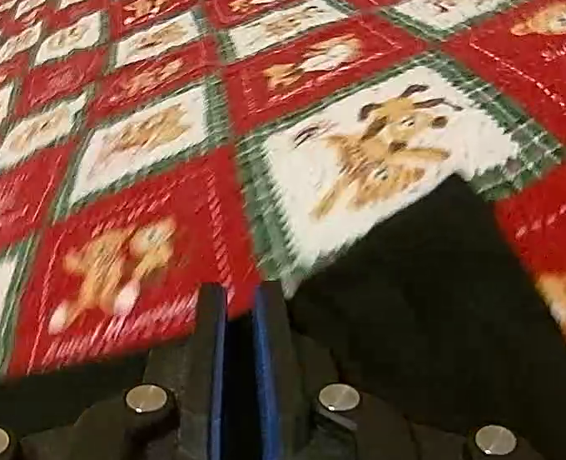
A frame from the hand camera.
- What distance separates the surface at (2,159) from the camera?
- Approximately 0.314 m.
- What distance separates the black cloth at pixel (428,304) from the camera?
- Approximately 0.114 m.
- What distance separates the surface at (429,320) from the camera?
- Approximately 0.111 m.
- What distance separates the surface at (513,247) from the camera?
- Approximately 0.114 m.
